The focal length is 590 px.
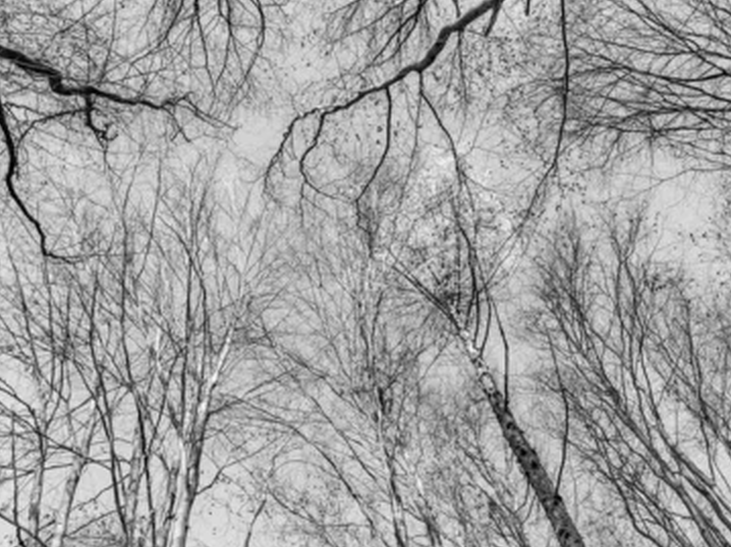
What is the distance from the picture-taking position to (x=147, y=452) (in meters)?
1.30

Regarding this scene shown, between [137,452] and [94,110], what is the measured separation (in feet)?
8.18

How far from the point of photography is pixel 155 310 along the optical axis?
336 cm

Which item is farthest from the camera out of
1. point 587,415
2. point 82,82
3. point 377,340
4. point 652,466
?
point 377,340

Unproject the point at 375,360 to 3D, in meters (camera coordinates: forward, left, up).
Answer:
(5.66, -0.12, -0.84)

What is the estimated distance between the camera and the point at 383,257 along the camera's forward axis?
20.1 feet

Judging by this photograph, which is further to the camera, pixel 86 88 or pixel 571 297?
pixel 571 297

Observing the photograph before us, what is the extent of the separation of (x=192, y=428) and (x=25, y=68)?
2.20 meters

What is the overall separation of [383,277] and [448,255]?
3.07 ft

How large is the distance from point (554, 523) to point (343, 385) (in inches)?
87.0

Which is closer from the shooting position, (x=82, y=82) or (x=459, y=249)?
(x=82, y=82)

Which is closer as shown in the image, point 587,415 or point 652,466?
point 652,466

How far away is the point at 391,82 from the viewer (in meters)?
2.74

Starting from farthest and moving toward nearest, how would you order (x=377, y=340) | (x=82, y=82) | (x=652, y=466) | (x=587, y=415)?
(x=377, y=340)
(x=587, y=415)
(x=652, y=466)
(x=82, y=82)

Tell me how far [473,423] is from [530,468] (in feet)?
8.98

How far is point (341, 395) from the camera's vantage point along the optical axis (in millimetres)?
5510

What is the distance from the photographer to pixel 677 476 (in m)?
3.50

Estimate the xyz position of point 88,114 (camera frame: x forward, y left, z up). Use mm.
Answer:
(3772, 1707, 989)

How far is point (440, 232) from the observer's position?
252 inches

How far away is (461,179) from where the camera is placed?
2.59 metres

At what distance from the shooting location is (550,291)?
5.79m

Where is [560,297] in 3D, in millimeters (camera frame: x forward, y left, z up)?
(5646, -1936, -240)

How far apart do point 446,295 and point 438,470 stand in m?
2.15
